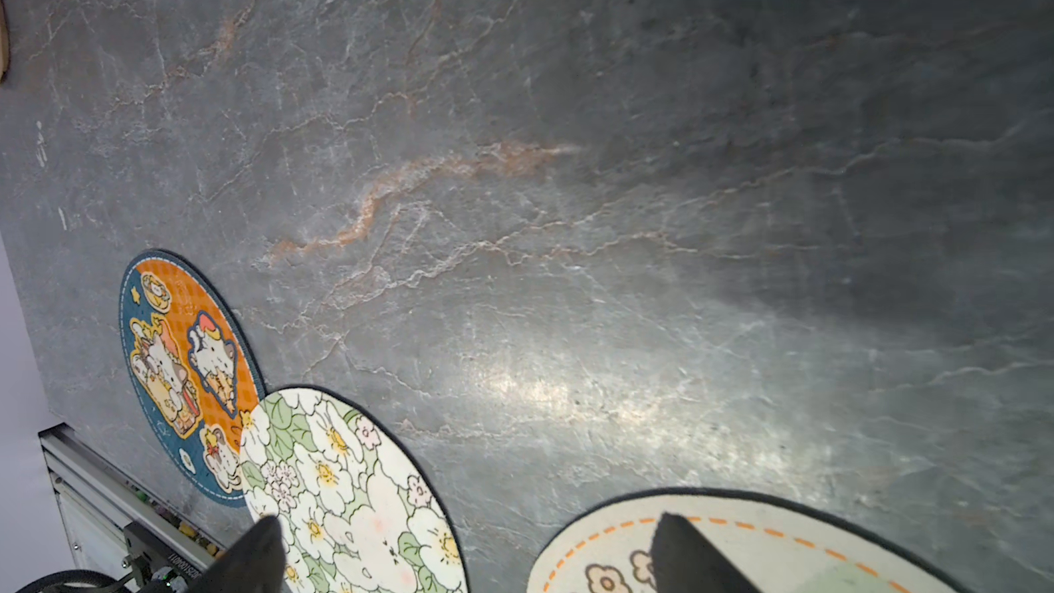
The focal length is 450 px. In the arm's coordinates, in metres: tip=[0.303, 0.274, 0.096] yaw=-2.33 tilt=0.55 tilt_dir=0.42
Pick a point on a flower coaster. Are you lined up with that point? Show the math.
Flower coaster: at (377, 582)
Where the gripper would land: (578, 388)
Offset right in the image ~ -0.106 m
Offset up in the image ~ -0.142 m
Image right, in the arm's axes = (cos(yaw), sin(yaw)) = (cos(-2.33), sin(-2.33)) = (-0.688, -0.725)
Image up, in the arm's axes = (-sin(yaw), cos(yaw)) = (0.725, -0.688)
Move = offset right * image right + offset up * image up = -0.106 * (-0.688, -0.725) + (-0.142) * (0.725, -0.688) = (-0.030, 0.175) m
Goal = tip + move = (0.303, 0.274) + (-0.030, 0.175) = (0.273, 0.449) m
Distance to move = sqrt((-0.030)**2 + 0.175**2) = 0.178 m
Lined up (within 0.02 m)? 0.178 >= 0.02, so no
